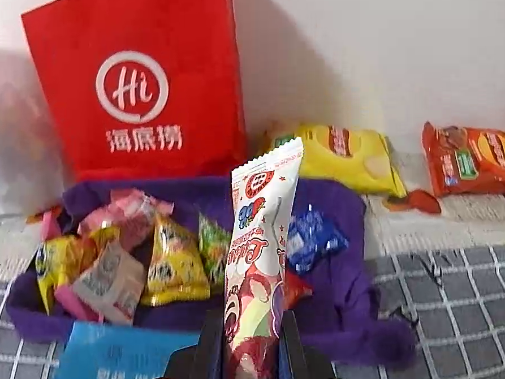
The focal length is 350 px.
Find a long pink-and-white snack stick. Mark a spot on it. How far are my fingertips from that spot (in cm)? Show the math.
Where the fingertips would meet: pixel (251, 329), depth ≈ 12.9 cm
Long pink-and-white snack stick: pixel (259, 255), depth ≈ 10.8 cm
Ahead = object depth − fingertip depth = 10.8 − 12.9 = -2.1 cm
Right of the fingertips ≈ 0.2 cm
Down from the fingertips ≈ -2.9 cm
Distance = √(ahead² + right² + down²) = √((-2.1)² + 0.2² + (-2.9)²) = 3.6 cm
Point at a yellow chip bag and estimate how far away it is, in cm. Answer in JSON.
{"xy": [349, 155], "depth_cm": 41.7}
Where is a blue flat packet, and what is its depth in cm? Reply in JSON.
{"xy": [124, 367], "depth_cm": 21.3}
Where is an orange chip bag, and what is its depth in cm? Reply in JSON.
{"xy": [477, 162], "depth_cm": 40.5}
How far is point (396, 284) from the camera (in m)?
0.314
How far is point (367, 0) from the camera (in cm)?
35.0
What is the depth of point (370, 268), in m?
0.331
